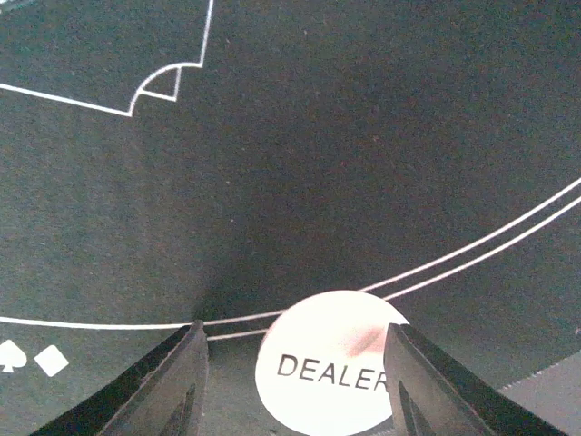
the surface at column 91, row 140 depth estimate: 8.2 cm
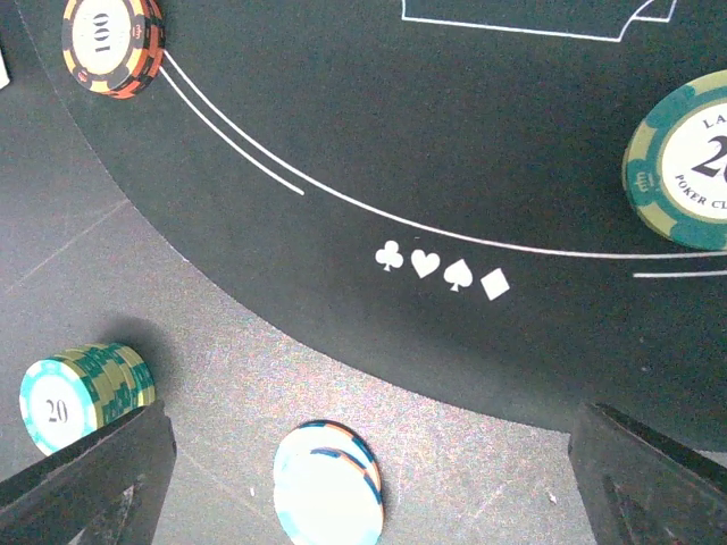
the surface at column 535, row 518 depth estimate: 13.3 cm
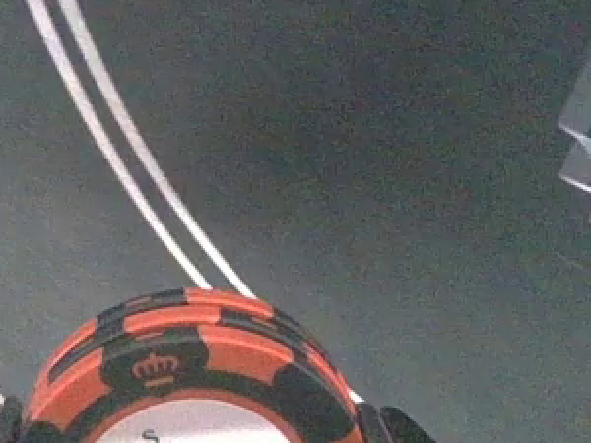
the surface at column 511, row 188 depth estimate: 15.2 cm
